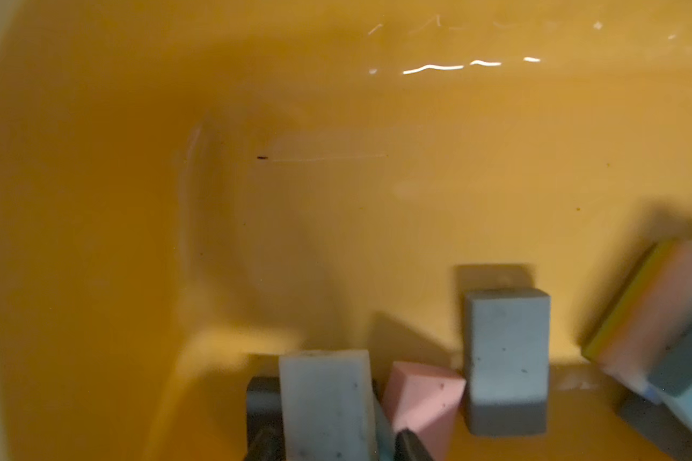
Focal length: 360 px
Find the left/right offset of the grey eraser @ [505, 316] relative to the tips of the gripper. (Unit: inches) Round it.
right by 2

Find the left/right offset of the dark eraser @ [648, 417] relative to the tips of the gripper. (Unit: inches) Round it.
right by 4

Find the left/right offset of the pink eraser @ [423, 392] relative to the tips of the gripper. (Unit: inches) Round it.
right by 1

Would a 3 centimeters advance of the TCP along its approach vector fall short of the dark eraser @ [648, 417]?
Nope.

